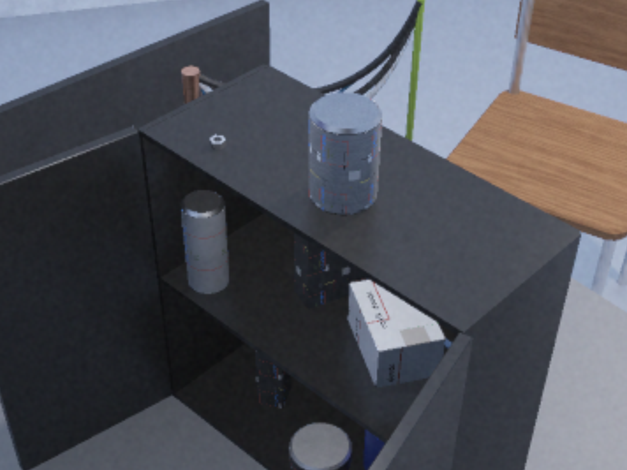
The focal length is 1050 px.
How far away does the box near (x=393, y=335) sit from the point where this was shot? -> 121 cm
I need to know if the can near (x=319, y=453) is closer than 200 cm to the camera. (yes/no) -> yes
From where this photo was taken, how far away is the spot at (x=2, y=451)? -> 145 cm
